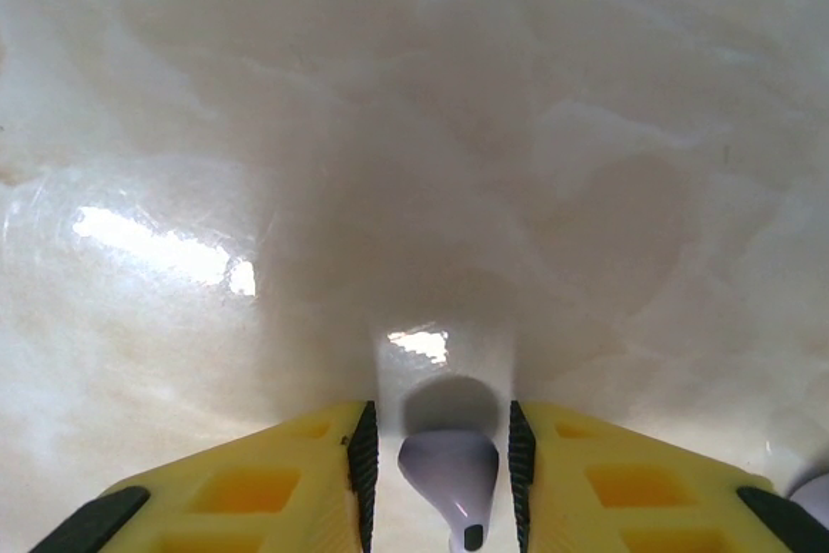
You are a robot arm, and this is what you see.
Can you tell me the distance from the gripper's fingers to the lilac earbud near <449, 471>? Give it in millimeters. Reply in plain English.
The distance from the fingertips to the lilac earbud near <449, 471> is 7 millimeters.
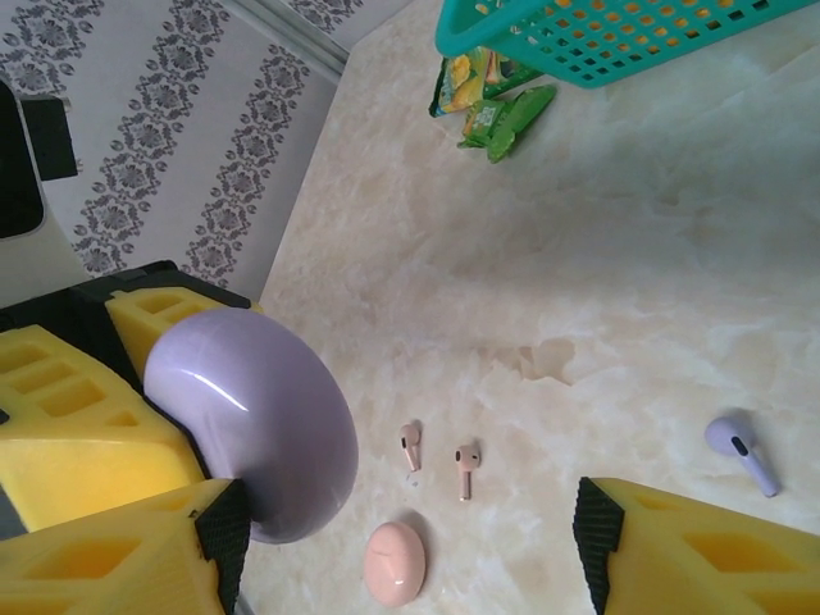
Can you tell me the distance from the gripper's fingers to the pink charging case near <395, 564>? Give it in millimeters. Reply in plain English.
The distance from the fingertips to the pink charging case near <395, 564> is 245 millimeters.
